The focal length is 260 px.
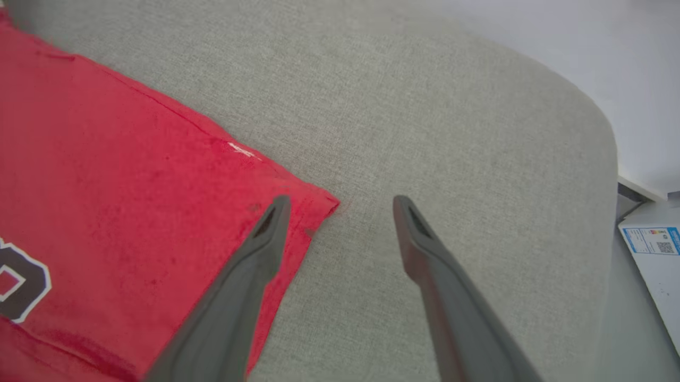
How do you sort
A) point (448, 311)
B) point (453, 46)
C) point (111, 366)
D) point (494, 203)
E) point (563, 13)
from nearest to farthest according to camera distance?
point (448, 311) < point (111, 366) < point (494, 203) < point (453, 46) < point (563, 13)

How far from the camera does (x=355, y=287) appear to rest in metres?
0.188

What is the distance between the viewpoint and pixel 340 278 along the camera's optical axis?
0.616ft

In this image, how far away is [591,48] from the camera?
15.17 inches

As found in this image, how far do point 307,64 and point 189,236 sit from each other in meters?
0.162

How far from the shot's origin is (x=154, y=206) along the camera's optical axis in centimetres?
17.4

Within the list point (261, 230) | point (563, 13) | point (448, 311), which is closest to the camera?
point (448, 311)

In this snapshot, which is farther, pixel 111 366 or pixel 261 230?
pixel 111 366

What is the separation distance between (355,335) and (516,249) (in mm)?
153

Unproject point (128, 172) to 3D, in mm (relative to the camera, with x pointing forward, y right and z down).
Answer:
(176, -145, -11)

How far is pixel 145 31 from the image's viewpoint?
20.3 cm

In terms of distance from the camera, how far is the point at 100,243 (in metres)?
0.166

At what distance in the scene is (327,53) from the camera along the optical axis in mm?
224

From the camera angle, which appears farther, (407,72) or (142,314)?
(407,72)

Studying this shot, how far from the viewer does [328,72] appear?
22.0 centimetres

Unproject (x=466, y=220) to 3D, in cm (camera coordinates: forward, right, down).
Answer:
(21.3, 10.6, 2.7)

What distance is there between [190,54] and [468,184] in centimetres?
25.1

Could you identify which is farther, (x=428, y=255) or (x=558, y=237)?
(x=558, y=237)

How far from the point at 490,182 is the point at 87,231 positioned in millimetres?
306

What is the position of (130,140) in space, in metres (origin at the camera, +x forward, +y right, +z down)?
(0.180, -0.147, -0.033)

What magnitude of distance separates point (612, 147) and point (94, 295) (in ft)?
1.590

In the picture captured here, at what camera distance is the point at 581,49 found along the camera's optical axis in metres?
0.393

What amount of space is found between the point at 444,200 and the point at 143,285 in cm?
22.5
